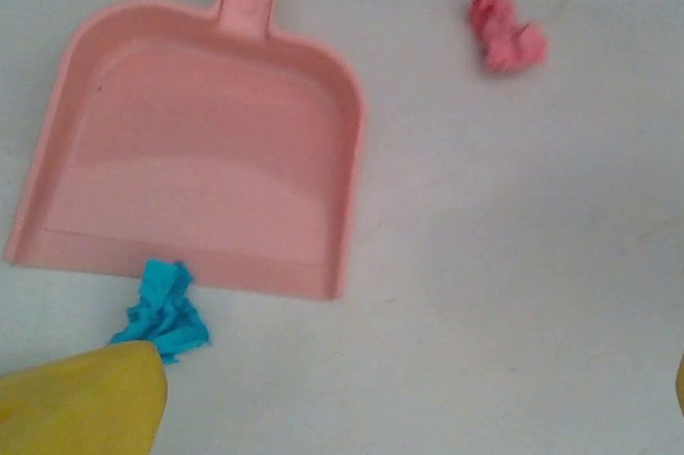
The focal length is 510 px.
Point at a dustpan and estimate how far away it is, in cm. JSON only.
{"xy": [190, 164], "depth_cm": 25.2}
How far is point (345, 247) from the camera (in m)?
0.26
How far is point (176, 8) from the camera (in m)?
0.24
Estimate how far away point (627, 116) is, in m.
0.37
